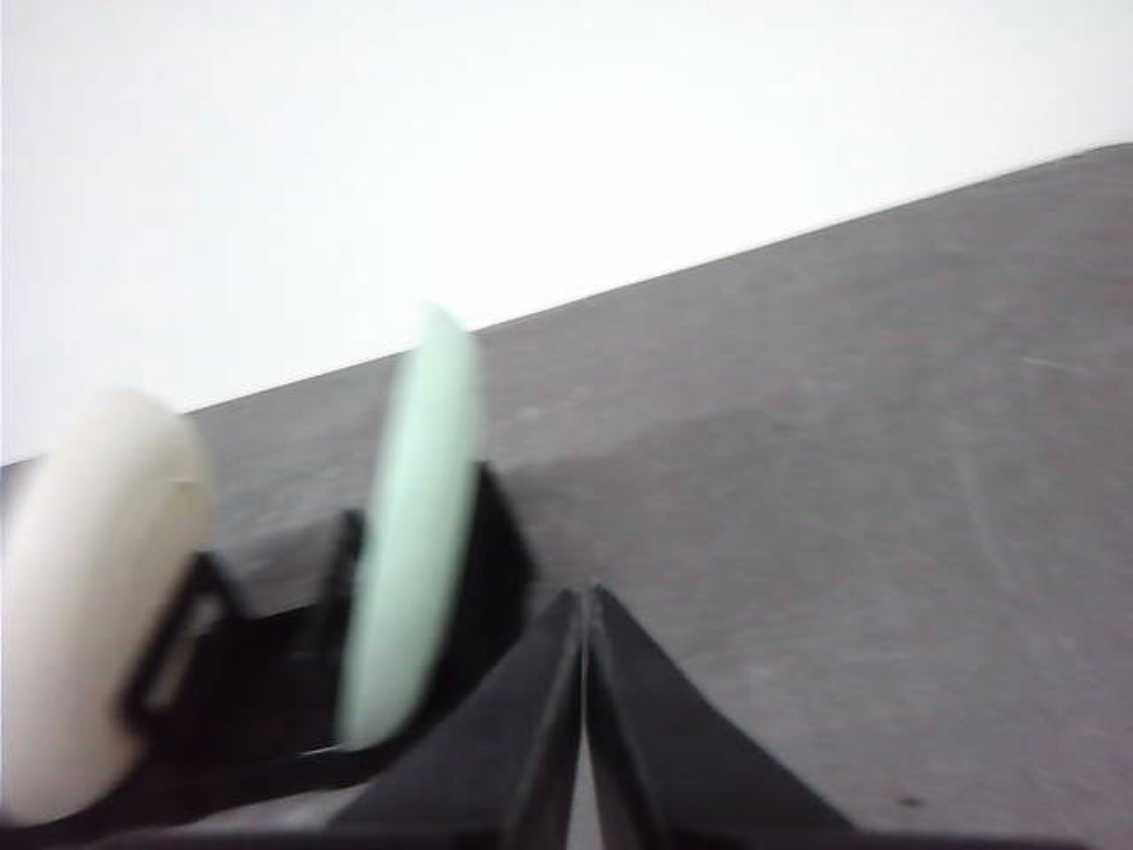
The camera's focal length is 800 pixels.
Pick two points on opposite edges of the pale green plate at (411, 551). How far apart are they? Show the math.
Physical size ~ 16.7 cm
Edges: (377, 742), (457, 323)
Apparent size = sqrt((457 - 377)**2 + (742 - 323)**2) = 427 px
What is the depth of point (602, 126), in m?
0.67
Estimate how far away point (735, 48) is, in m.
0.63
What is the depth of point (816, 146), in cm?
67.0
